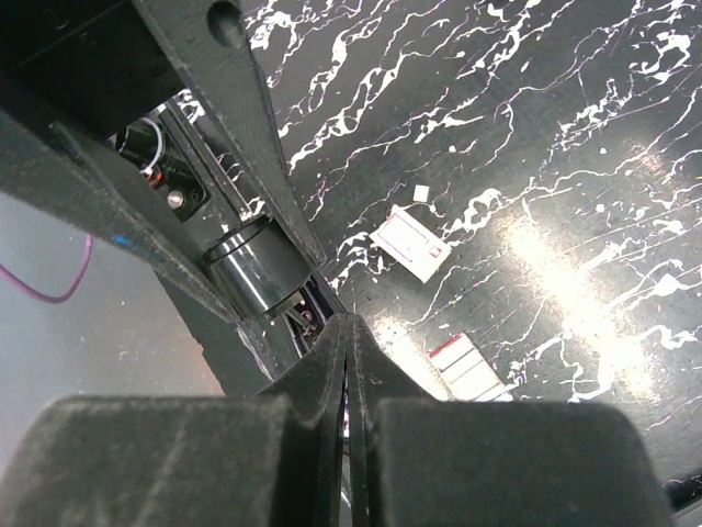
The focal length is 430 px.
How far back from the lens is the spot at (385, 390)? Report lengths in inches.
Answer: 3.3 inches.
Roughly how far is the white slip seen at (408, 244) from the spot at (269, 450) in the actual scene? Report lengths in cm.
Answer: 37.0 centimetres.
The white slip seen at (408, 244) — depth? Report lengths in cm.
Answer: 39.6 centimetres.
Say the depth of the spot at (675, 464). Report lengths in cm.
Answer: 33.6 centimetres.
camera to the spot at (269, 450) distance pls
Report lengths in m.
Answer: 0.032 metres.
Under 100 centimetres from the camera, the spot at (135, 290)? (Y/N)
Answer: Y.
